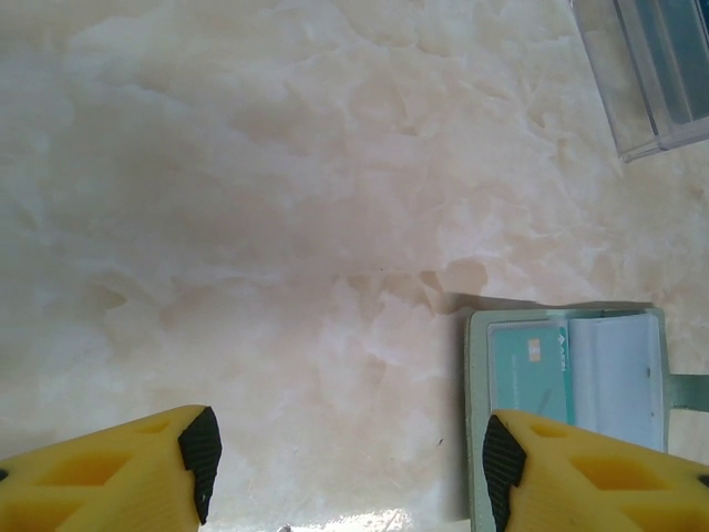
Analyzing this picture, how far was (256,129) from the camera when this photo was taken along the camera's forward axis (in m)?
0.175

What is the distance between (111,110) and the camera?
0.153m

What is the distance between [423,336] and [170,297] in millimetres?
110

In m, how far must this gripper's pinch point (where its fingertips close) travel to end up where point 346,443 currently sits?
0.095

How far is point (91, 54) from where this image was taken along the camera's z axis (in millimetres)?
152

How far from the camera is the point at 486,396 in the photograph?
199 millimetres

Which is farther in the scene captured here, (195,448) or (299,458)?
(299,458)

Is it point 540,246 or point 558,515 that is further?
point 540,246

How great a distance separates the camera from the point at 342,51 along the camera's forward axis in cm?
19.3

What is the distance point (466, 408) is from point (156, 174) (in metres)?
0.163

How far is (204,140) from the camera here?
0.166 metres

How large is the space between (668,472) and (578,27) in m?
0.280

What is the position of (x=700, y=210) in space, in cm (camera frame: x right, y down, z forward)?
(24.6, -4.2, 30.0)

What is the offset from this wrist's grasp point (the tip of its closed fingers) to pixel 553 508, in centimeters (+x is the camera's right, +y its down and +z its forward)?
(3.0, 0.1, -3.0)

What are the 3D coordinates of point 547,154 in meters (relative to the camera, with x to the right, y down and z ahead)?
(0.112, -0.064, 0.241)

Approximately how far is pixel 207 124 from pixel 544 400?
200 mm

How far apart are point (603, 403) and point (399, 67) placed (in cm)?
20.7

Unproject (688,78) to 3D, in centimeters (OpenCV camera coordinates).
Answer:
(19.3, -10.8, 24.4)

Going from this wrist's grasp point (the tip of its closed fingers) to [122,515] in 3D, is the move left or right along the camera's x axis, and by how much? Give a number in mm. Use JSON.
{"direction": "left", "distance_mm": 31}

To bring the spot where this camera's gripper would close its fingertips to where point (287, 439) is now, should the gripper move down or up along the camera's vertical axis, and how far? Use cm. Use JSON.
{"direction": "down", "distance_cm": 3.2}

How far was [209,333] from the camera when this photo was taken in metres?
0.162

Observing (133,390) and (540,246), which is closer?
(133,390)

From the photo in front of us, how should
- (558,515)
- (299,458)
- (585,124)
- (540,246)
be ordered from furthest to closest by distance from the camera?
(585,124) > (540,246) > (299,458) > (558,515)

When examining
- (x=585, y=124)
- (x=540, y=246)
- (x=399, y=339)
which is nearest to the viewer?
(x=399, y=339)

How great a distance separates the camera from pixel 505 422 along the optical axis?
83 mm

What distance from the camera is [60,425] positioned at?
141mm

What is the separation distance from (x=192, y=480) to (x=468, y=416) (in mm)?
147
